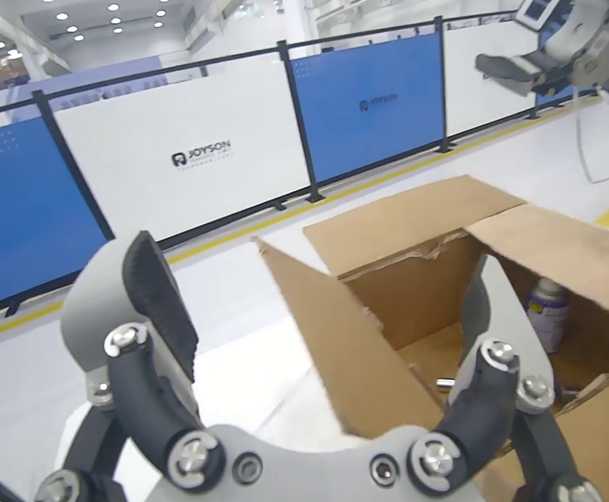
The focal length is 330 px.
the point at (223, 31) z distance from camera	767 cm
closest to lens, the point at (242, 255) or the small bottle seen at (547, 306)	the small bottle seen at (547, 306)
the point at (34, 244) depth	192 cm
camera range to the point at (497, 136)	298 cm
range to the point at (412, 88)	258 cm
